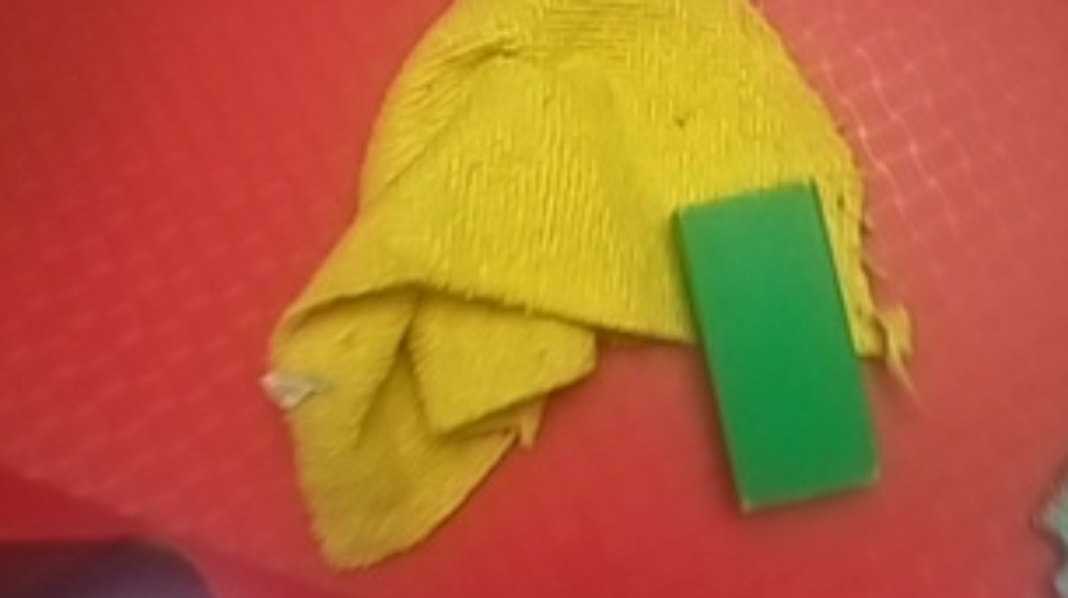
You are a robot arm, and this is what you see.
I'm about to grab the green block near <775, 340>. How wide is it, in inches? About 1.1 in, judging by the image.
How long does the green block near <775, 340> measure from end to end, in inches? Somewhere around 2.4 in.
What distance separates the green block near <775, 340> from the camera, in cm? I'd say 22.7 cm.
